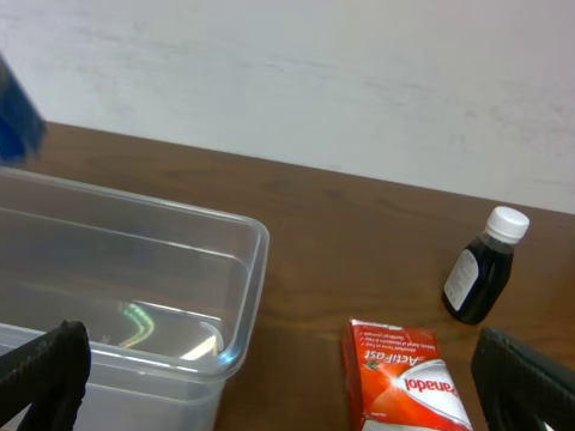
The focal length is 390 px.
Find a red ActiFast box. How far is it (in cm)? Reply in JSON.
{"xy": [401, 390], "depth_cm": 24.8}
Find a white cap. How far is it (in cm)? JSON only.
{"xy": [508, 222], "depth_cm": 32.7}
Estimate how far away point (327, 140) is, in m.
0.594
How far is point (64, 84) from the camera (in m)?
0.562
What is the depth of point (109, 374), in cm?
18.0
